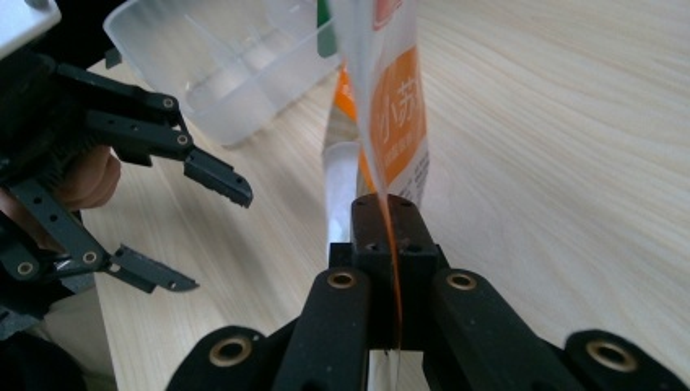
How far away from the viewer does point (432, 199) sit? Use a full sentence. Point (432, 199) has a depth from the camera of 23.5 centimeters.
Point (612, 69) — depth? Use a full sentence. The depth of point (612, 69) is 25.1 centimeters.
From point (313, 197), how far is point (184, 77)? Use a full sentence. Going straight from point (313, 197) to point (184, 77) covers 22.3 centimeters.
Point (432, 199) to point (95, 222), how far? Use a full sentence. The real-world distance between point (432, 199) and point (95, 222) is approximately 29.0 centimeters.
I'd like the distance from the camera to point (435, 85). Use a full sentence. The camera is separated from point (435, 85) by 29.0 centimeters.
